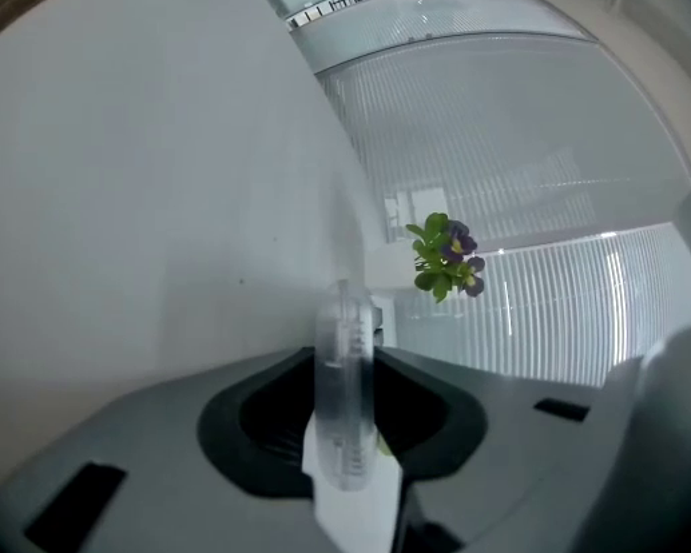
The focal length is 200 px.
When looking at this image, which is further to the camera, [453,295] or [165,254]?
[453,295]

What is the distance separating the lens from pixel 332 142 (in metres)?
0.227

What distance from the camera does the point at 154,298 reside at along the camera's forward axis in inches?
2.19

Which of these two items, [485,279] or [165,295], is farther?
[485,279]

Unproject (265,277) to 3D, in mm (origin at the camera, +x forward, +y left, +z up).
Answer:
(114, 47, -1)

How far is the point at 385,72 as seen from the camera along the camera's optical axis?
615 mm

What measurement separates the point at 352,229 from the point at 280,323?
0.595 ft

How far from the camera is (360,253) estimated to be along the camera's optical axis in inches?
11.66

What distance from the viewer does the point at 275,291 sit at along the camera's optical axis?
0.123 meters

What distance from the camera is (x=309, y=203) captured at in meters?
0.165

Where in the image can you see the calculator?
(346,398)

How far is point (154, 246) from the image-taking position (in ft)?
0.183

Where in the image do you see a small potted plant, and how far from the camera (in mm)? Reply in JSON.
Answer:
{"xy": [447, 257], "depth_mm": 241}

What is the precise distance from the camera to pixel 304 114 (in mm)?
162

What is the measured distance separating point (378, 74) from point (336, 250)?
3.177ft

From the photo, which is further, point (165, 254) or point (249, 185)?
point (249, 185)

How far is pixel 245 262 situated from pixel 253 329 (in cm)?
3.7

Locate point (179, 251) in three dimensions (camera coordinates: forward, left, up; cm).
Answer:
(6.6, 6.7, 0.8)

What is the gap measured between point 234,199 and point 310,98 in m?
0.185
